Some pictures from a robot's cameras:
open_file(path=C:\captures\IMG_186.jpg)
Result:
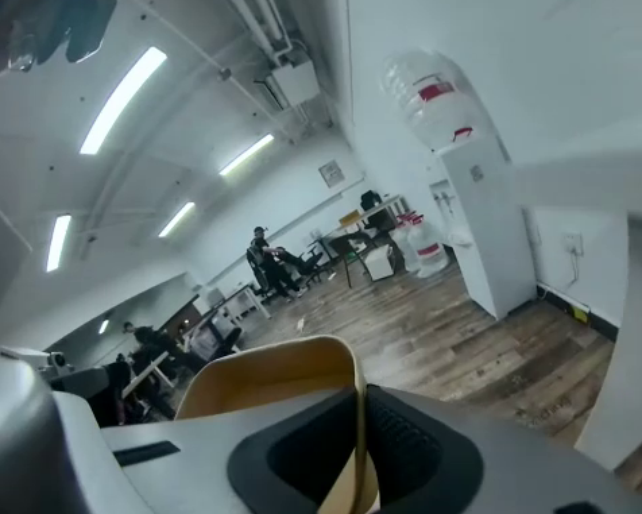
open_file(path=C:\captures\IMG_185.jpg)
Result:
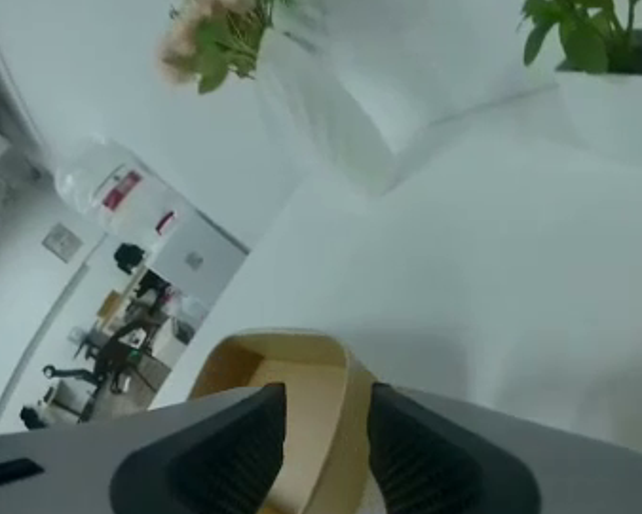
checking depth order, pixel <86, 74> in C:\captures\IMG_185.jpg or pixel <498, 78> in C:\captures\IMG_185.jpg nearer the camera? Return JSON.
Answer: {"value": "pixel <498, 78> in C:\\captures\\IMG_185.jpg"}
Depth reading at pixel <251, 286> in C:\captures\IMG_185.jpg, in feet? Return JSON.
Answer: {"value_ft": 1.3}
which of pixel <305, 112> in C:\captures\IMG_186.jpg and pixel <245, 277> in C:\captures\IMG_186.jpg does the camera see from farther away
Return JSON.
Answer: {"value": "pixel <245, 277> in C:\\captures\\IMG_186.jpg"}
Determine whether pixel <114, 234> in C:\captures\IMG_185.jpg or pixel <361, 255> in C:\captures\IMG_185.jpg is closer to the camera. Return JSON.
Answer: {"value": "pixel <361, 255> in C:\\captures\\IMG_185.jpg"}
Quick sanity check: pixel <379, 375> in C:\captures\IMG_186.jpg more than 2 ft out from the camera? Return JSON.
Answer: {"value": true}
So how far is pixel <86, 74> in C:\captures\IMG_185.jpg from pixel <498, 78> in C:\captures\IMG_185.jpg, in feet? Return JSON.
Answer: {"value_ft": 3.3}
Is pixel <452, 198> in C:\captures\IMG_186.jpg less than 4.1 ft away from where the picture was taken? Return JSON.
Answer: {"value": true}
